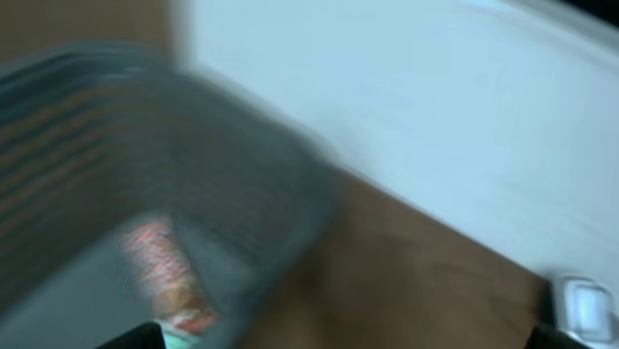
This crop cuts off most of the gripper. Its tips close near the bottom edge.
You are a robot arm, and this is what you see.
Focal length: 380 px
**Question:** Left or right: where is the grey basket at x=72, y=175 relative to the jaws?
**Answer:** Left

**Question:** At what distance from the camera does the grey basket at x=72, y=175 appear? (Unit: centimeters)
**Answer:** 40.6 cm

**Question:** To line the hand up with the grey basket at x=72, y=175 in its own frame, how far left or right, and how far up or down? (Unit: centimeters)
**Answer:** Left 29.2 cm and down 7.2 cm

